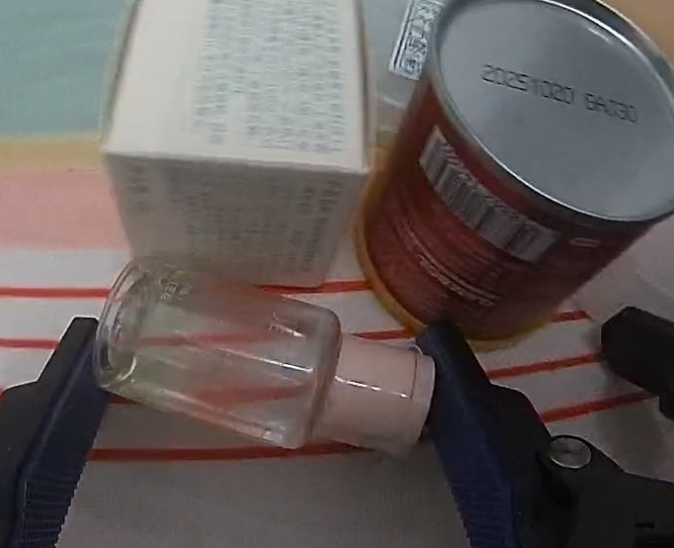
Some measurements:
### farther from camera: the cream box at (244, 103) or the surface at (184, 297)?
surface at (184, 297)

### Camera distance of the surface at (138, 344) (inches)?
4.2

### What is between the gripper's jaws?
A clear bottle with a pink cap

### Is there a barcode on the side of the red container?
Yes, there is

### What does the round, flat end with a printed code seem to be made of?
Metal

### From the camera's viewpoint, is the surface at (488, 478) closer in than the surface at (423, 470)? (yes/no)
Yes.

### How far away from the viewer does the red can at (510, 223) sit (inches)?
3.7

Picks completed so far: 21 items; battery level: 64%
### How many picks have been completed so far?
21 items

